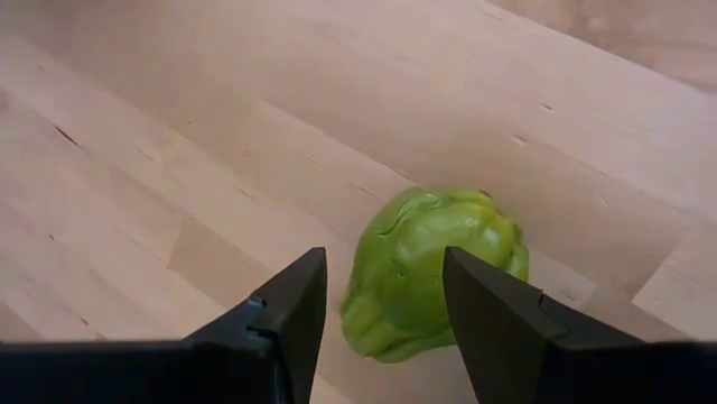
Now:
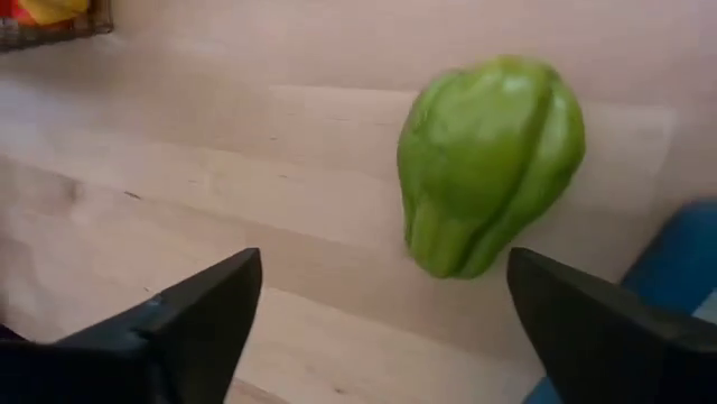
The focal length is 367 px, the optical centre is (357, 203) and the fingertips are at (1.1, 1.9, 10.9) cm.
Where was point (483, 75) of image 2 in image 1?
[464, 216]
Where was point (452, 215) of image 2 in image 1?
[390, 320]
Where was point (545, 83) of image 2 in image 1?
[509, 248]
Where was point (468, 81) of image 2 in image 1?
[450, 214]
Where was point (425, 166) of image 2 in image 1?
[382, 270]
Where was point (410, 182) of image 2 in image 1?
[364, 269]
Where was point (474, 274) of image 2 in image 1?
[388, 361]
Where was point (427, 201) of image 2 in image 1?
[373, 297]
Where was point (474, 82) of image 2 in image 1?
[455, 219]
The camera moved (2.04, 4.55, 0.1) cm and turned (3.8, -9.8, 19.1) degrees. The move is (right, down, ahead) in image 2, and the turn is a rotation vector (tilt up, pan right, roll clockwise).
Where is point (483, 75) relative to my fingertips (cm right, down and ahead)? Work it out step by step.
Same point in image 1: (464, 216)
Lens distortion: small
Corrected for the turn = (464, 216) rotated by (-3.8, 9.8, -19.1) degrees = (538, 193)
Parallax in y = 193 - 75 = 118 px
Pixels from centre = 193 - 203 = -10 px
Depth = (focal length · move down - pixels from centre · move ahead) / parallax = (367 · 4.55 - (-10) · 0.1) / 118 = (1669.85 - (-1)) / 118 = 1670.85 / 118 = 14.2 cm
Right of the camera = (x - centre x) · depth / focal length = (483 - 357) · 14.2 / 367 = 4.9 cm
Down from the camera = (y - centre y) · depth / focal length = (75 - 203) · 14.2 / 367 = -5.0 cm
Offset = (right, down, depth) - fingertips = (4.9, -5.0, 14.2) - (1.1, 1.9, 10.9) = (3.8, -6.9, 3.3) cm
If I closed now, would that point be between the fingertips? no
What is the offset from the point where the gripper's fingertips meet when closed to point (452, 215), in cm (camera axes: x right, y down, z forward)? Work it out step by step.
Same point in image 1: (390, 320)
Lens distortion: small
Corrected for the turn = (390, 320) rotated by (-3.8, 9.8, -19.1) degrees = (499, 323)
Parallax in y = 323 - 215 = 108 px
Pixels from centre = 323 - 203 = 120 px
Depth = (focal length · move down - pixels from centre · move ahead) / parallax = (367 · 4.55 - 120 · 0.1) / 108 = (1669.85 - 12) / 108 = 1657.85 / 108 = 15.4 cm
Right of the camera = (x - centre x) · depth / focal length = (452 - 357) · 15.4 / 367 = 4.0 cm
Down from the camera = (y - centre y) · depth / focal length = (215 - 203) · 15.4 / 367 = 0.5 cm
Offset = (right, down, depth) - fingertips = (4.0, 0.5, 15.4) - (1.1, 1.9, 10.9) = (2.9, -1.4, 4.5) cm
If I closed now, would that point be between the fingertips? no
